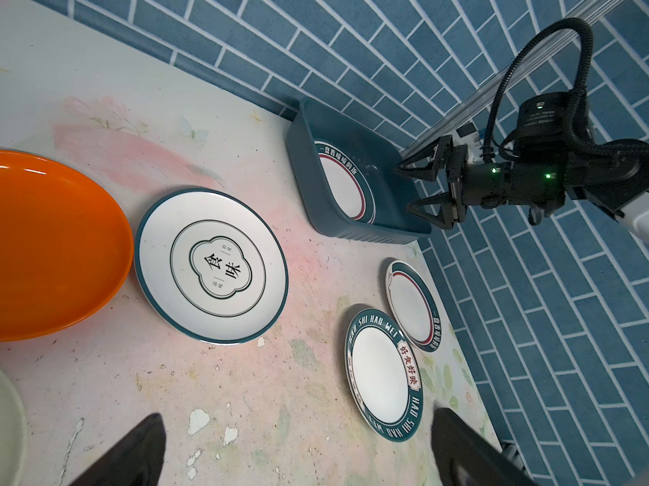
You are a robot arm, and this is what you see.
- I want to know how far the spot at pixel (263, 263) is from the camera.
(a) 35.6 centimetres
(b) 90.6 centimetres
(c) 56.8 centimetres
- a
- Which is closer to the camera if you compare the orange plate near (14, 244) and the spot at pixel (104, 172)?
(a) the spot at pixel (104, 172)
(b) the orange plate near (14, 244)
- b
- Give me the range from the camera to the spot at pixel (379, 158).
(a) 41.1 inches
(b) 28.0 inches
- b
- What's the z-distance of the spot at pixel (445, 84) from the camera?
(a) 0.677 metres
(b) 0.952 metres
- a
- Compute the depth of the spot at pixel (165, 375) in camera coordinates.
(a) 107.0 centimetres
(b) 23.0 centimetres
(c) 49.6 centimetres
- b
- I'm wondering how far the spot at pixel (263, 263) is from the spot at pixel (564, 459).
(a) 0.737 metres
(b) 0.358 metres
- a
